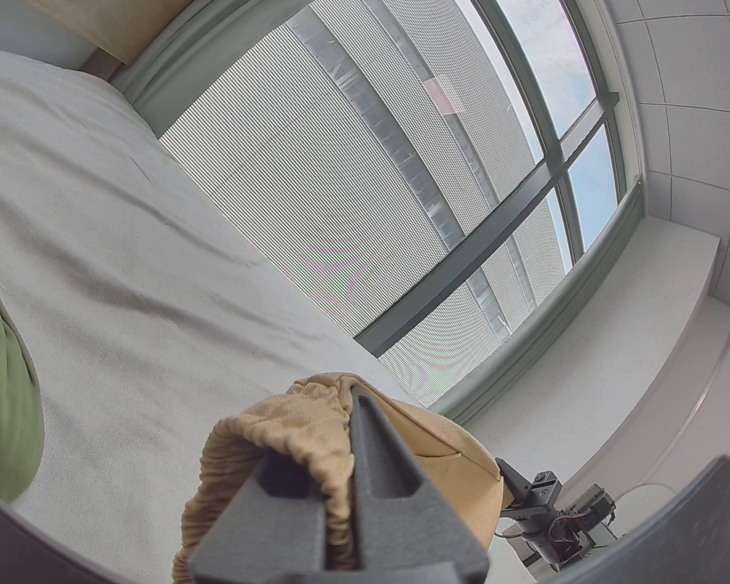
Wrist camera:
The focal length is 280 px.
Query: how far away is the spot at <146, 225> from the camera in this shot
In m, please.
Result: 0.374 meters.
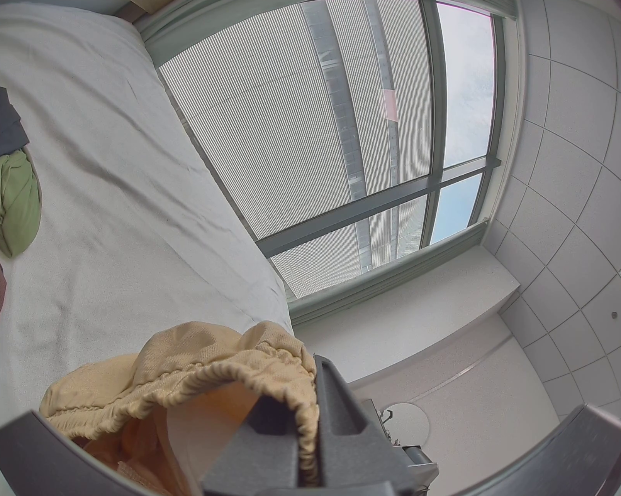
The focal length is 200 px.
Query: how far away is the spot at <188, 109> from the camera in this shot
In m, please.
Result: 0.830 meters.
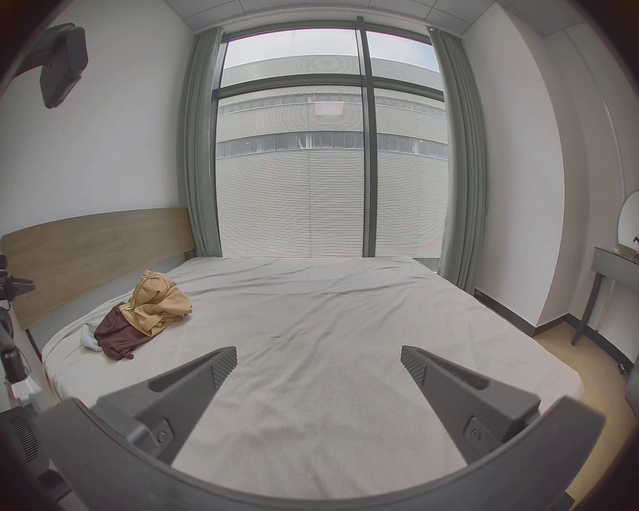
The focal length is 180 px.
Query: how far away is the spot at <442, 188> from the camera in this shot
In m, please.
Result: 1.371 meters.
